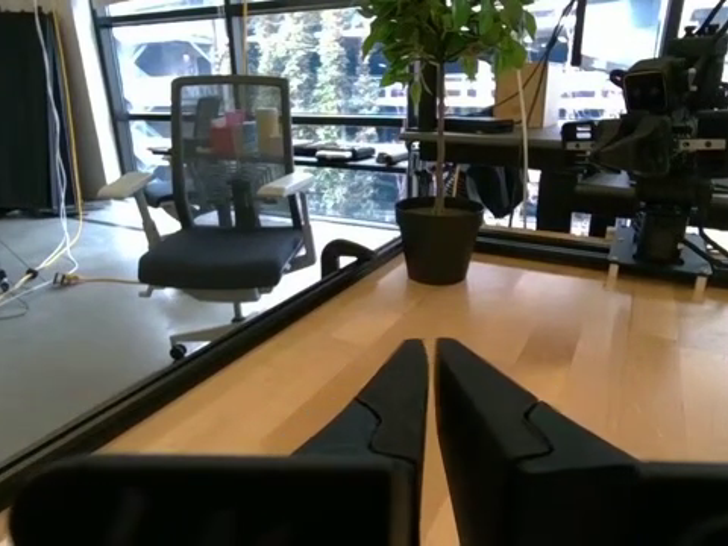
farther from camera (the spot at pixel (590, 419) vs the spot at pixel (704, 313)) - The spot at pixel (704, 313)
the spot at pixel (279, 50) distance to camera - 327.7 cm
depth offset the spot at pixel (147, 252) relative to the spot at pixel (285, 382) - 129.1 cm
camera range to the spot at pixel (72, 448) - 36.3 cm
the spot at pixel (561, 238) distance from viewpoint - 78.6 cm
